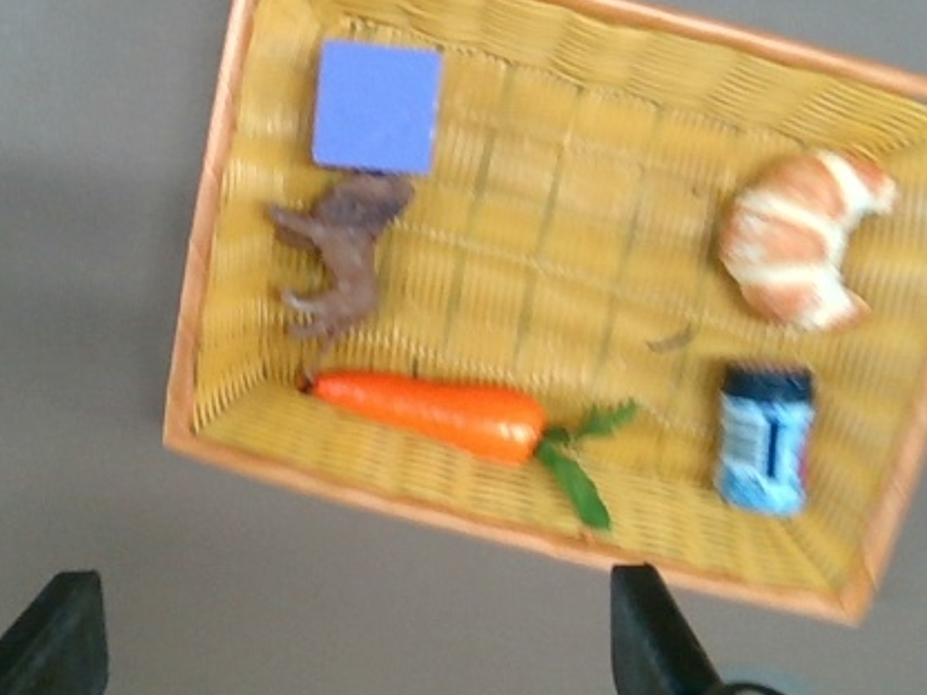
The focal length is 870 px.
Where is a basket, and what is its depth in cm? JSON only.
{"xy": [549, 268], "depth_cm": 50.2}
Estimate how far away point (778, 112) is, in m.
0.464
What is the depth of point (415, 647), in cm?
53.3
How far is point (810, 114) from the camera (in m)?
0.459
